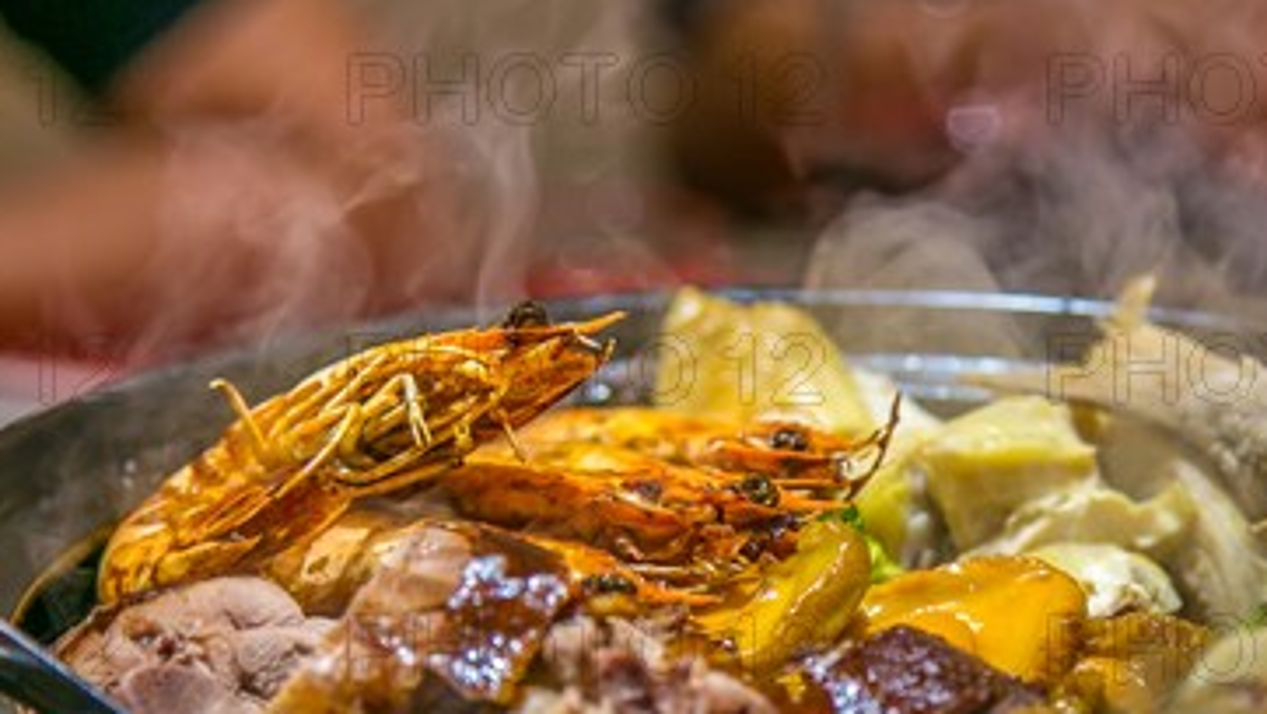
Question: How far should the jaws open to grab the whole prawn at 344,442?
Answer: 2.5cm

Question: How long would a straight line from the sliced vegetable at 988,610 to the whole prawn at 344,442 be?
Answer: 12.5cm

